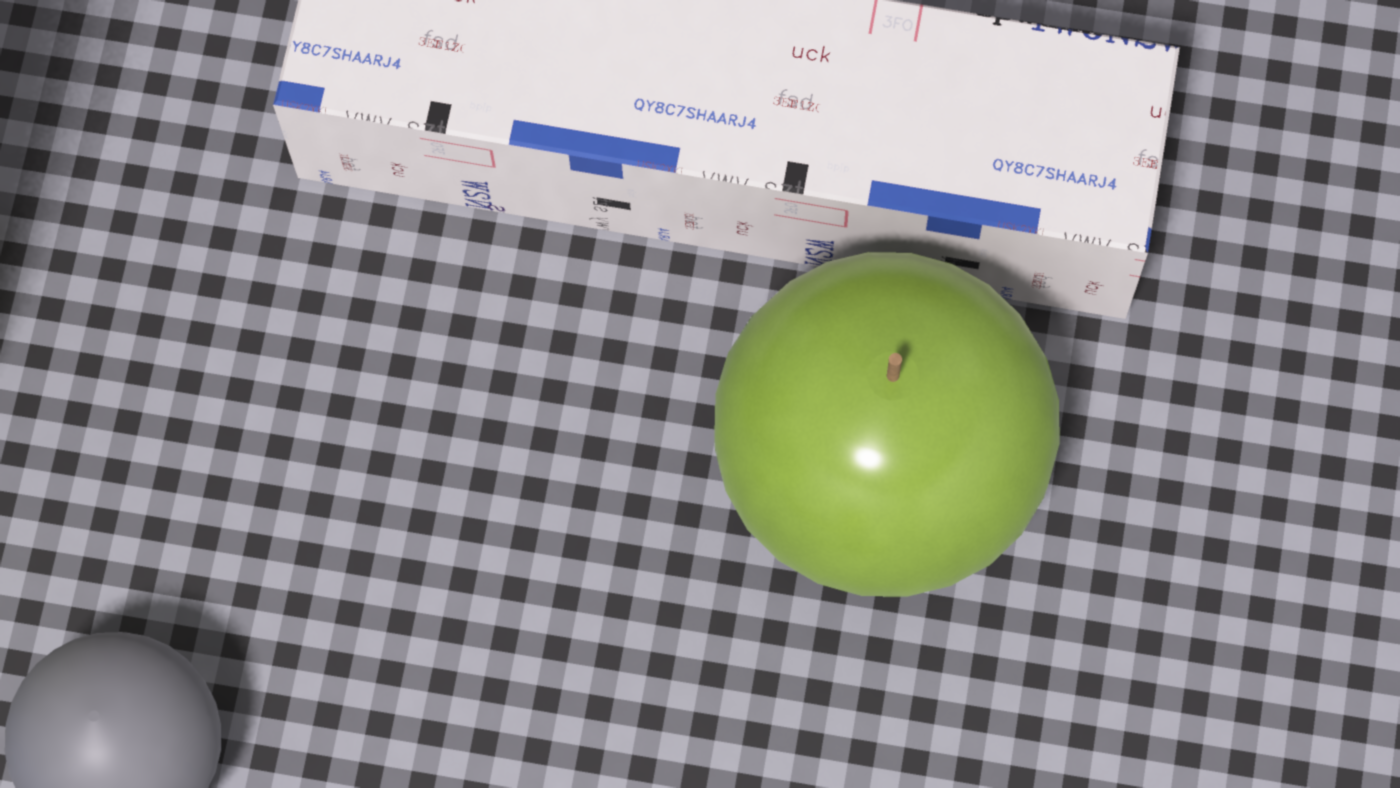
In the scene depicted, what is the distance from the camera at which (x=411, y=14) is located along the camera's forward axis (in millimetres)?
694

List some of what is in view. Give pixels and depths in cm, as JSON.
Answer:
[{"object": "ball", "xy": [113, 718], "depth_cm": 64.9}]

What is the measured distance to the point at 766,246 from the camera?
0.714 metres

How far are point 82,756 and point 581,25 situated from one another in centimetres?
18.0

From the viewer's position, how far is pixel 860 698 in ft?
2.270

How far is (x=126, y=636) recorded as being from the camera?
2.185ft

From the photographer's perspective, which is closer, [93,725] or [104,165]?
[93,725]

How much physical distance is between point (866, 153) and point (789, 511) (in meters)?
0.080

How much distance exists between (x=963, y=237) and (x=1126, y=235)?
0.034m

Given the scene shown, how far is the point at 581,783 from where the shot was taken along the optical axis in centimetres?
68.7

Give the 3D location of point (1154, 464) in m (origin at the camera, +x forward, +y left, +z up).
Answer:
(0.707, -0.096, -0.015)

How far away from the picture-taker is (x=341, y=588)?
0.700 metres

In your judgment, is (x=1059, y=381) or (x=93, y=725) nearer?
(x=93, y=725)

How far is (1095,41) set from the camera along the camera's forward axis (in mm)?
690

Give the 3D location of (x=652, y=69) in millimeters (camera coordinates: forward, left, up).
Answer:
(689, 10, 67)

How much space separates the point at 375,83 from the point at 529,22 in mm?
34

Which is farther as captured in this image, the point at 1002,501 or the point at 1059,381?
the point at 1059,381

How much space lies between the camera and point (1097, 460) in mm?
707
